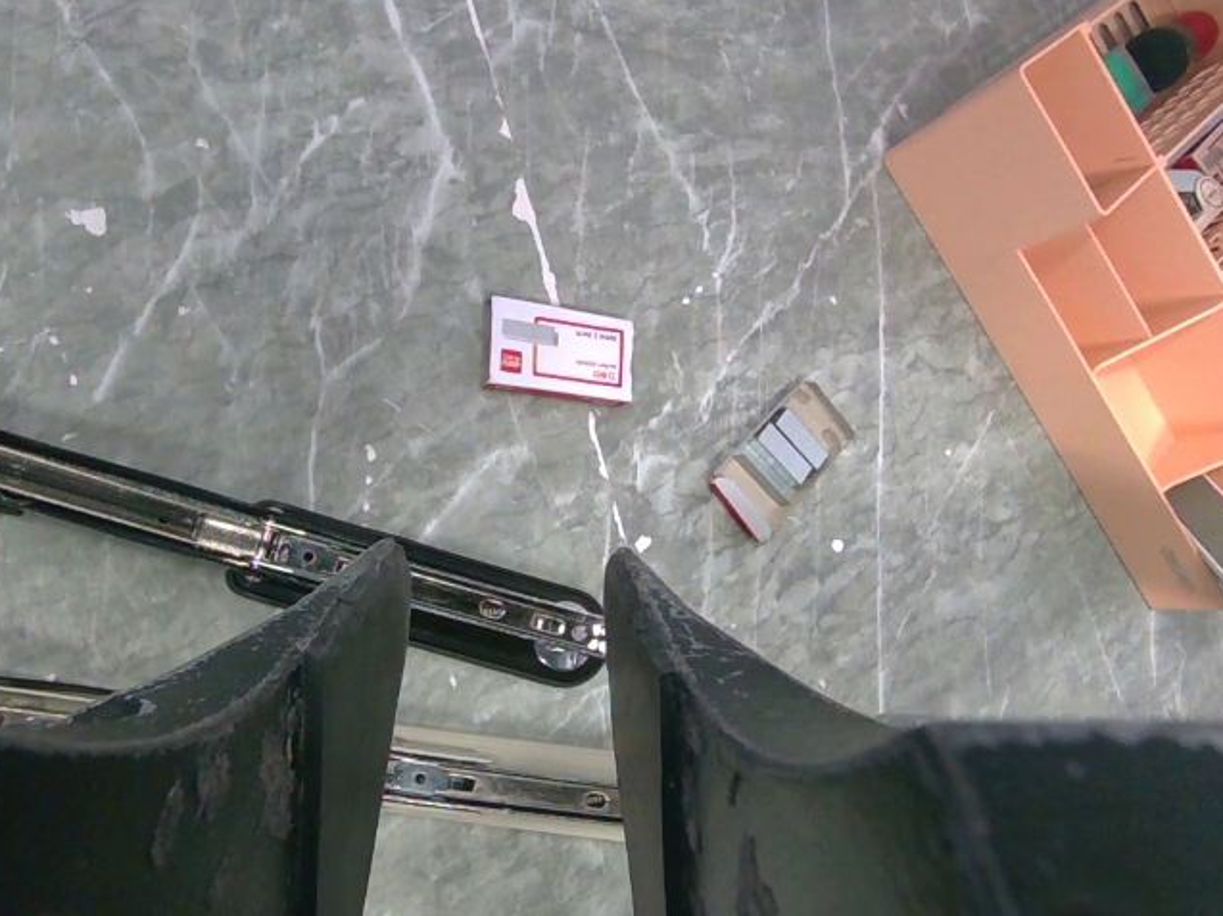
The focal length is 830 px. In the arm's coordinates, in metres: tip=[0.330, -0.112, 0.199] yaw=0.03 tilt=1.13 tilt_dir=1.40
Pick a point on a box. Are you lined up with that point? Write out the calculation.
Box: at (561, 350)
Spot straight below the gripper: (339, 594)
Offset right in the picture ≈ 0.087 m
Offset up in the picture ≈ 0.106 m
Picture right, in the arm's axes = (cos(yaw), sin(yaw)) = (cos(0.03), sin(0.03)) = (1.000, 0.030)
Picture up, in the arm's axes = (-sin(yaw), cos(yaw)) = (-0.030, 1.000)
Move = offset right × picture right + offset up × picture up = 0.087 × (1.000, 0.030) + 0.106 × (-0.030, 1.000) = (0.084, 0.109) m
New position = tip + move = (0.330, -0.112) + (0.084, 0.109) = (0.414, -0.003) m
Length of the move = √(0.084² + 0.109²) = 0.138 m
Lined up (within 0.02 m)? 0.138 ≥ 0.02, so no
